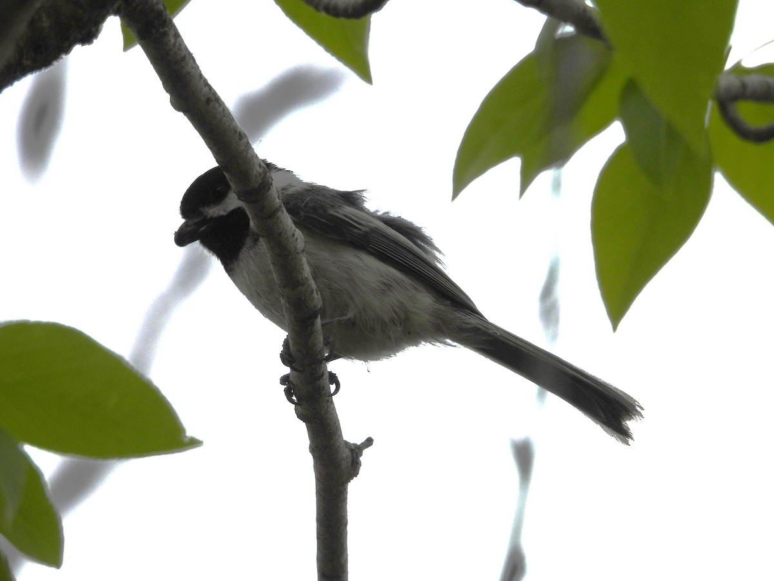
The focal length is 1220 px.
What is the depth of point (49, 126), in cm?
17.9
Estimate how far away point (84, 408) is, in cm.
15.6
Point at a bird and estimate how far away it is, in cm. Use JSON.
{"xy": [379, 285], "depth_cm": 29.6}
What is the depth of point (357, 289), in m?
0.293
